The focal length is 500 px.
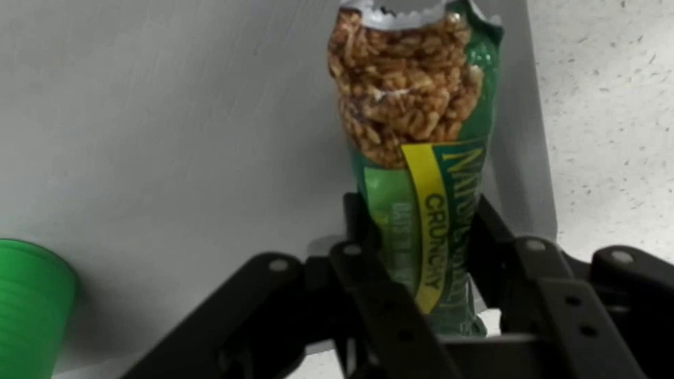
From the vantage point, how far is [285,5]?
0.18 metres

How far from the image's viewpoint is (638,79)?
206 millimetres

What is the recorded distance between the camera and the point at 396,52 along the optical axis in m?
0.12

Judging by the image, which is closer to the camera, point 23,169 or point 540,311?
point 540,311

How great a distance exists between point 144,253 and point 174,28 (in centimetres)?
12.4

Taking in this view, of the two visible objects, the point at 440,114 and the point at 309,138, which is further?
the point at 309,138

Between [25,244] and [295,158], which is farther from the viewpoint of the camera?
[25,244]

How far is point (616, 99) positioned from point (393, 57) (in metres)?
0.14

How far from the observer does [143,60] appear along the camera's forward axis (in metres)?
0.19

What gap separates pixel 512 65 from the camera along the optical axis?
0.18 m

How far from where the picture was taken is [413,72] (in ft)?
0.39

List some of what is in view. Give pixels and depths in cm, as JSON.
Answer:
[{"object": "green granola bar", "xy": [416, 94], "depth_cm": 12.2}, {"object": "grey tray", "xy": [152, 101], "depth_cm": 20.0}]

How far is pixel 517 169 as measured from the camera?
0.22 meters

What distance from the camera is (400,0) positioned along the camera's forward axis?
17.9 centimetres

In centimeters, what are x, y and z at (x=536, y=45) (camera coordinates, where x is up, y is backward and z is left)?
(5.6, -19.5, -7.7)

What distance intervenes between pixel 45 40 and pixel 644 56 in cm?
23.0

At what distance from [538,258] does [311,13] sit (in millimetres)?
115

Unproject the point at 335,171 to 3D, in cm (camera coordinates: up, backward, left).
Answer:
(0.8, -22.7, 0.1)
